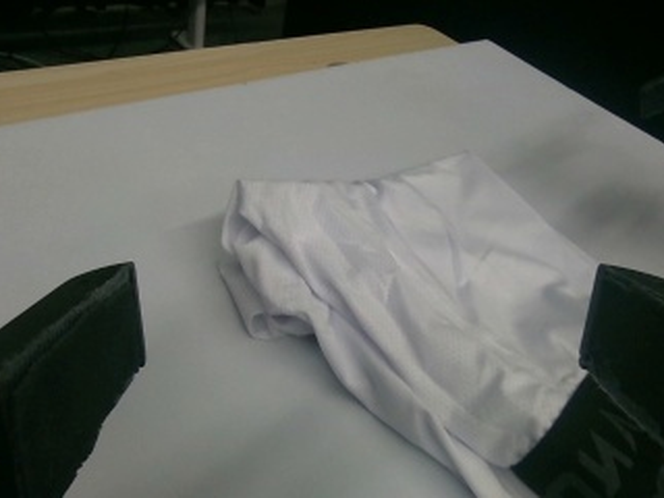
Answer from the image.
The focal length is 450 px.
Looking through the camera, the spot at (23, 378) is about 0.05 m away.
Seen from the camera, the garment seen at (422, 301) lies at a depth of 0.22 m.
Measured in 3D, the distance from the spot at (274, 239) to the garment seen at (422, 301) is 0.08 m.
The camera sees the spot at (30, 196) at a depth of 0.23 m.
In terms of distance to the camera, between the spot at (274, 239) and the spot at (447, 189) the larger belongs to the spot at (447, 189).
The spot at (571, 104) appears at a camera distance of 0.51 m.
